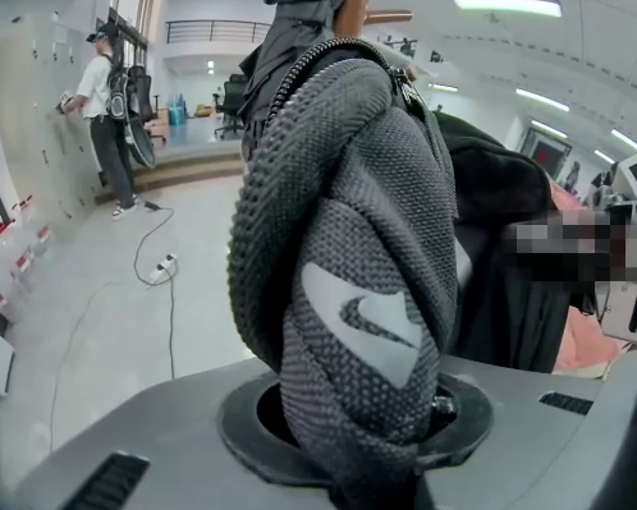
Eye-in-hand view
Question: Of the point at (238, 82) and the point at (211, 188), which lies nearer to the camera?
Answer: point at (211, 188)

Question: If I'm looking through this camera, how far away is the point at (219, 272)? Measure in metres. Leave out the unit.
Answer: 1.1

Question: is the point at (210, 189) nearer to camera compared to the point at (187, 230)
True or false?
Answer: false

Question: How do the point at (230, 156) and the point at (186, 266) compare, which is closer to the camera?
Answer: point at (186, 266)

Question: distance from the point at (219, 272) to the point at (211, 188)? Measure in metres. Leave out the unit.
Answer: 1.2

